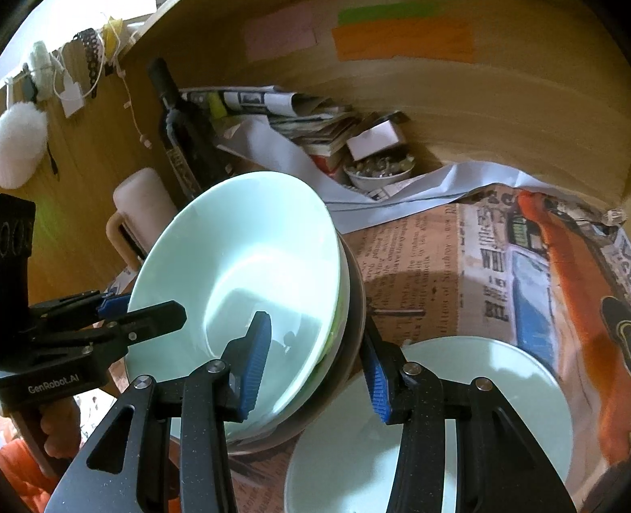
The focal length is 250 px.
Of the two, the grey-rimmed outer bowl at [354, 315] and the pale green bowl at [245, 271], which is closest to the camera?
The grey-rimmed outer bowl

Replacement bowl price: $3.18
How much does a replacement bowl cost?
It costs $3.18.

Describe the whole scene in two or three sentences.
A black gripper with blue pads reaches towards a stack of bowls, with a pale plate-like dish beside it, on a surface covered in newspaper. Behind them are a dark bottle, a pinkish mug, a pile of folded papers and a small white bowl with a box on top. The wooden wall at the back has coloured paper notes stuck to it, and a second black gripper is partly visible at the left.

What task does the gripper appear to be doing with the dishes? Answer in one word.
Stacking

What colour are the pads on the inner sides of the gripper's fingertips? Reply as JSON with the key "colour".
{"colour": "blue"}

